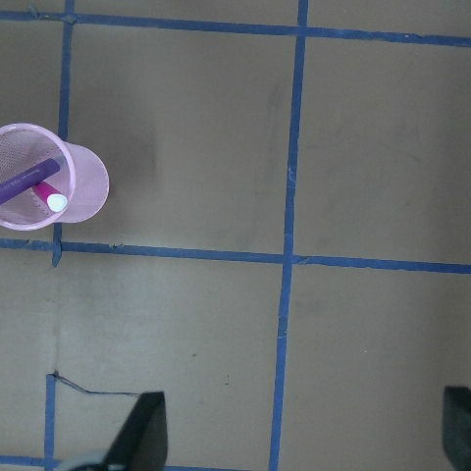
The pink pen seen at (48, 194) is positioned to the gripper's left.
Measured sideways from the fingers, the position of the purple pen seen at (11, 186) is 9.1 inches left.
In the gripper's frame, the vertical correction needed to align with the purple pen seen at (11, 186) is 2.9 inches up.
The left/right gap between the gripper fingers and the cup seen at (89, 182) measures 7.0 inches left.
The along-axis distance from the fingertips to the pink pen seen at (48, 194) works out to 9.9 inches.
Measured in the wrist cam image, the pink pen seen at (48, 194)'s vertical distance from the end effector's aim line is 2.6 inches up.
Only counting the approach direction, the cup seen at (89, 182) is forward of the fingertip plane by 10.8 inches.
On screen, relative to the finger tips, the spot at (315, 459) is lower.
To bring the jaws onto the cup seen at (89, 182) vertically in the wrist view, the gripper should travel 3.1 inches up.
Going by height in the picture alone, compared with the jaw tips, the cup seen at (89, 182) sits higher.
